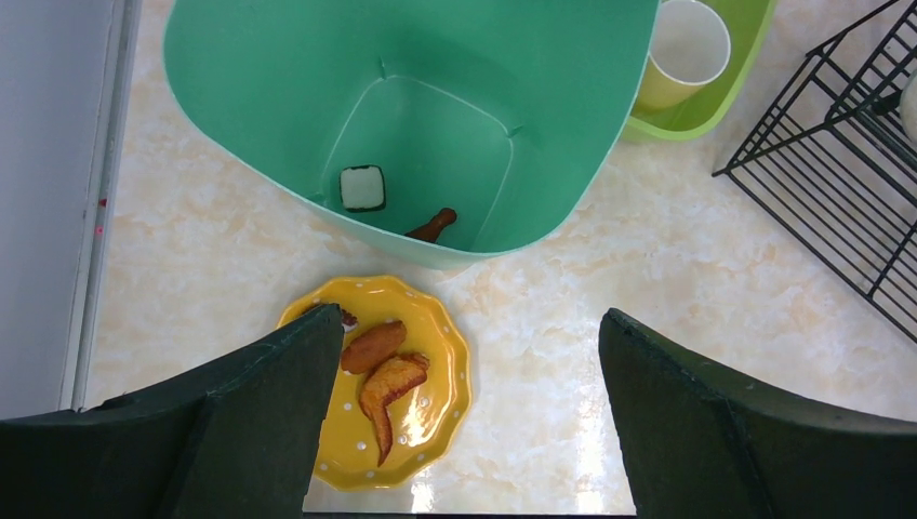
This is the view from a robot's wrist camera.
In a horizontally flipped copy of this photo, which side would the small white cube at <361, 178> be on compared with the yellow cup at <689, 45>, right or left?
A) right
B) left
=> A
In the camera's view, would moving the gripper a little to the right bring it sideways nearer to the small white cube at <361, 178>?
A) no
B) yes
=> A
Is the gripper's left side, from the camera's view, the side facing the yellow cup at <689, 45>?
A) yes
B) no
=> B
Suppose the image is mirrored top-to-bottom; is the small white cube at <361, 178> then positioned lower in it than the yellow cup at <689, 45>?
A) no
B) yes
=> A
